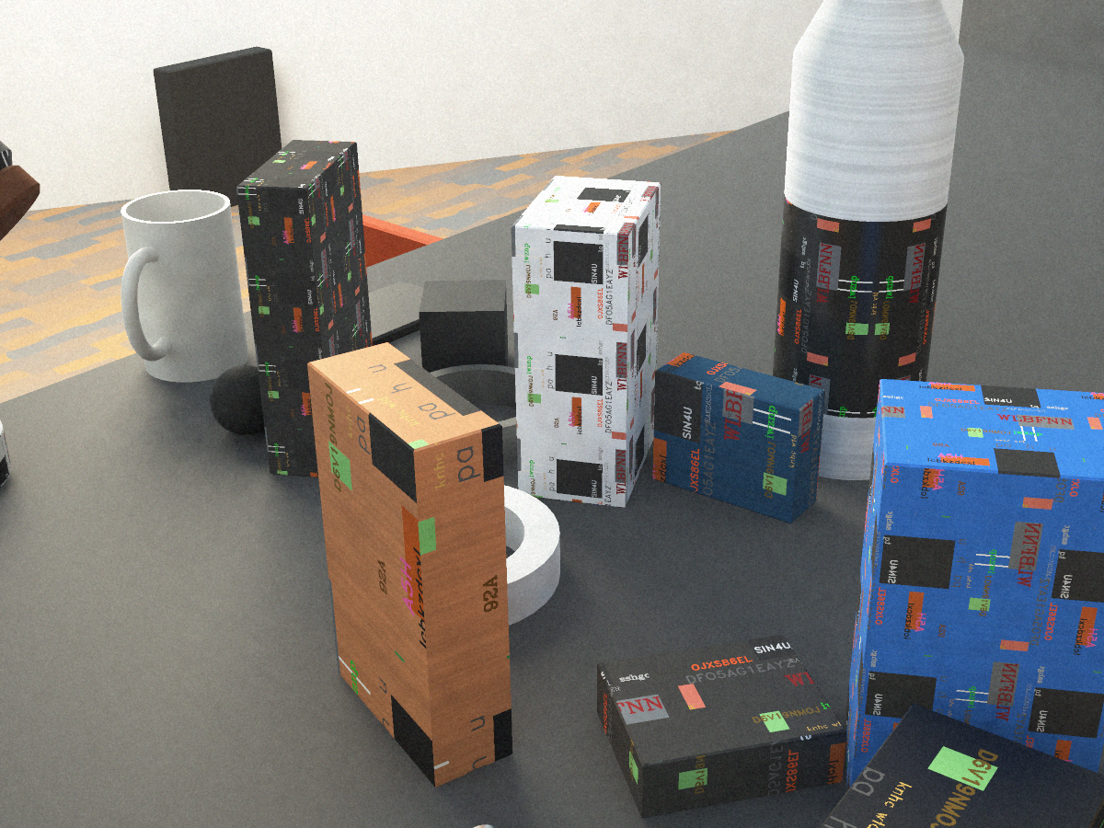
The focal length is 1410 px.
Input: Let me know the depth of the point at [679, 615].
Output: Approximately 27.1 inches.
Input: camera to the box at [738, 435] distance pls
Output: The depth is 30.0 inches.
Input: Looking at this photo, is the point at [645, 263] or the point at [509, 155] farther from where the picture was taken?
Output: The farther one is the point at [509, 155].
